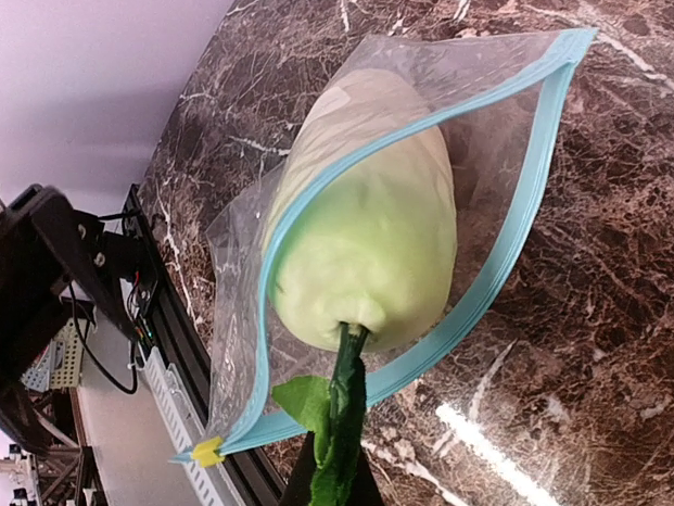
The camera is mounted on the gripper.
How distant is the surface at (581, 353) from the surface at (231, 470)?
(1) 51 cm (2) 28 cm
2
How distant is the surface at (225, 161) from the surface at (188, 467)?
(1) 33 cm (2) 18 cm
1
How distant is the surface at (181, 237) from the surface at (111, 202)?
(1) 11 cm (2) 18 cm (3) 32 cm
3
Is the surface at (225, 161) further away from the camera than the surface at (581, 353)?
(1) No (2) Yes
2
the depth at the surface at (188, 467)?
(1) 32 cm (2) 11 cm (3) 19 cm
1
